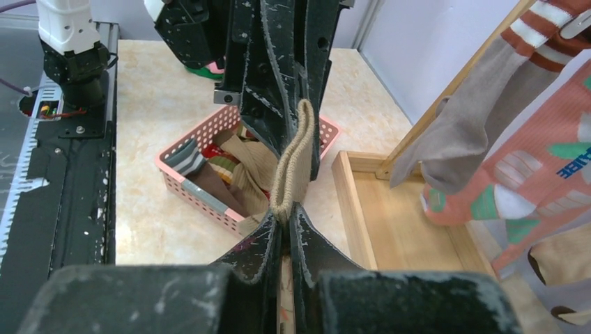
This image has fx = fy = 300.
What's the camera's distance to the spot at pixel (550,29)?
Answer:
25.8 cm
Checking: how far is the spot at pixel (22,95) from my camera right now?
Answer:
56.4 cm
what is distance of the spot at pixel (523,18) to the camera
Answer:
28.1 cm
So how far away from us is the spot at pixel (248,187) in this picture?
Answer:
52.6 cm
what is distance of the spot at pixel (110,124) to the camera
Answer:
57.8 cm
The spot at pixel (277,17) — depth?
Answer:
16.9 cm
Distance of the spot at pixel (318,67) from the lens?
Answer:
17.4 cm
